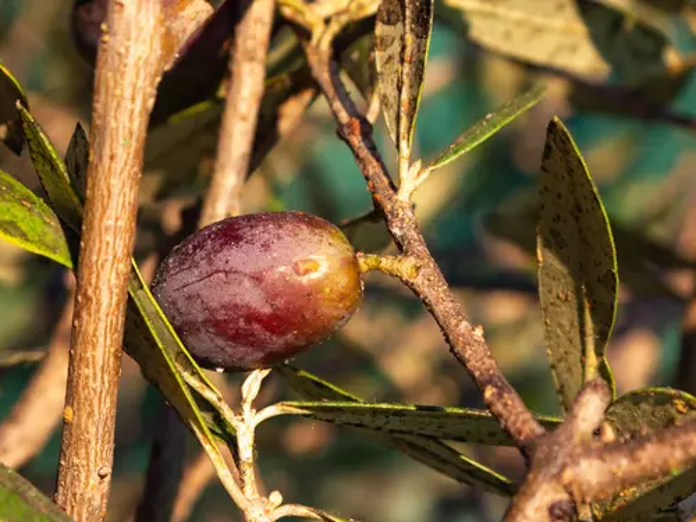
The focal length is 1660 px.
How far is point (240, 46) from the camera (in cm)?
21.6
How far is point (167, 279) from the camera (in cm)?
17.3
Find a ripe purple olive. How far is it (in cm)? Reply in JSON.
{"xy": [258, 287], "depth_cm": 16.8}
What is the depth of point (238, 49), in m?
0.215
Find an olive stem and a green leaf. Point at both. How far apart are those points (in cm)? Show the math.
Olive stem: pixel (390, 265), depth ≈ 16.8 cm
Green leaf: pixel (574, 266), depth ≈ 17.7 cm
Offset across the image ≈ 2.0 cm
Depth offset = 17.7 - 16.8 = 0.9 cm
Straight-line distance = √(offset across the image² + depth offset²) = √(2.0² + 0.9²) = 2.2 cm
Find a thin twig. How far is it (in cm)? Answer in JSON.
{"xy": [422, 261], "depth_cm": 16.7}
